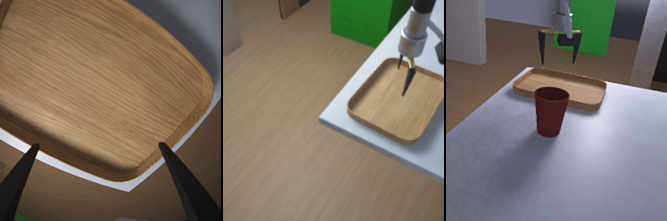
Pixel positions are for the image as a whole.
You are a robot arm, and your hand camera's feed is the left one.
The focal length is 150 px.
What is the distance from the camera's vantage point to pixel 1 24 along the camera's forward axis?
5.45 inches

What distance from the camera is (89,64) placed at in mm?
176

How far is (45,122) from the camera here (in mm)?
213

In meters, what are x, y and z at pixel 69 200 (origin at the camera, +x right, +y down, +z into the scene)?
(-0.454, 1.031, 1.469)

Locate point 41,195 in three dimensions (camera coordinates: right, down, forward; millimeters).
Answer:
(-777, 1002, 1440)

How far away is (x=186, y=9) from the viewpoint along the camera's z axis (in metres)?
0.15

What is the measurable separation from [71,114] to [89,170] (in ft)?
0.35

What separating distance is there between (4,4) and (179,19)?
0.714 ft

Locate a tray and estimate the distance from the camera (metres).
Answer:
(87, 77), 0.183 metres

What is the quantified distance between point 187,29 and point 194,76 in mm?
67

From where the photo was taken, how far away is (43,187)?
1.35 meters

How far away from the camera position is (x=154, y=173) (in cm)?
125.4

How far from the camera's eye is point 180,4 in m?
0.14

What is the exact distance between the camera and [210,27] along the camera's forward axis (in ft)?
0.51

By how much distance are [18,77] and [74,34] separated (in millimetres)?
97
